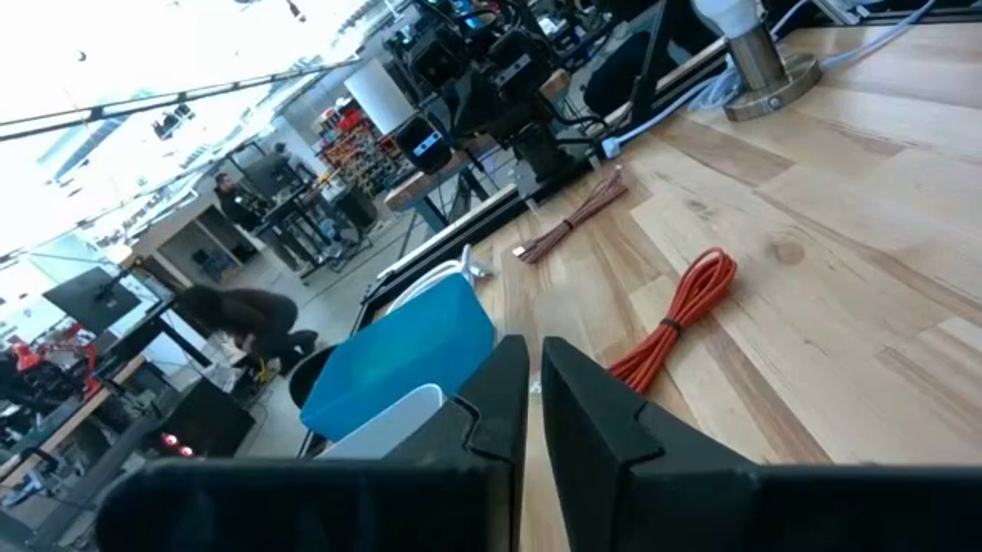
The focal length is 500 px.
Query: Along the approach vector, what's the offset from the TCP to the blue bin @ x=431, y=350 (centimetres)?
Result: Close to 28.0 cm.
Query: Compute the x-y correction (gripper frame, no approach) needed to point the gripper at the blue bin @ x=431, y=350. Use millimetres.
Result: The gripper should go 64 mm to the left and 144 mm down.
